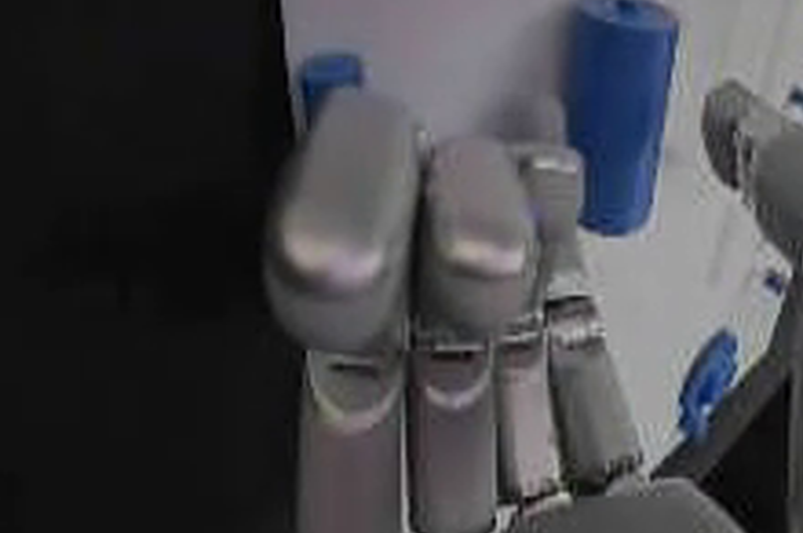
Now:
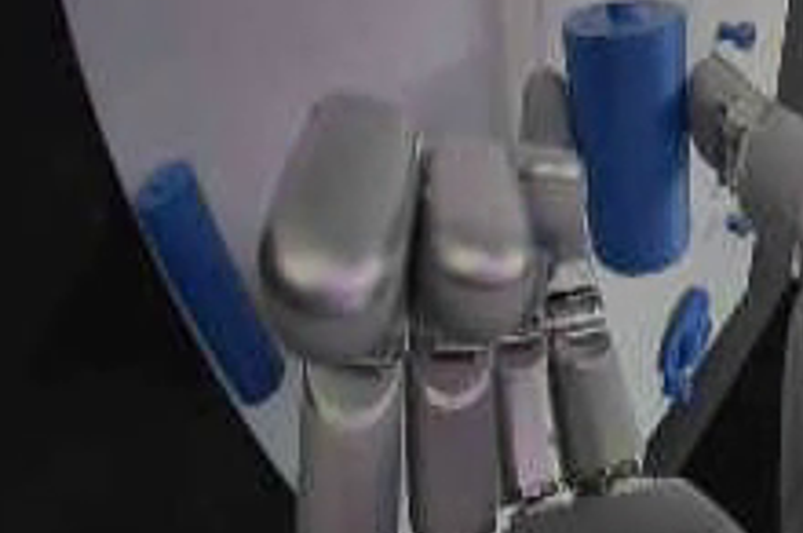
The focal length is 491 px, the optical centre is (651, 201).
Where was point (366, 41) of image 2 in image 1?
[498, 11]
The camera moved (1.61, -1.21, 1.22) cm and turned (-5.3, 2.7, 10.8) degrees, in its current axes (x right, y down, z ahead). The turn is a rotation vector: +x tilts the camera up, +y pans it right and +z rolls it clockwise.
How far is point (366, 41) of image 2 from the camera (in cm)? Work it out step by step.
In image 1: (498, 11)
Lens distortion: too large to triangulate
Depth by eye ≈ 11.2 cm
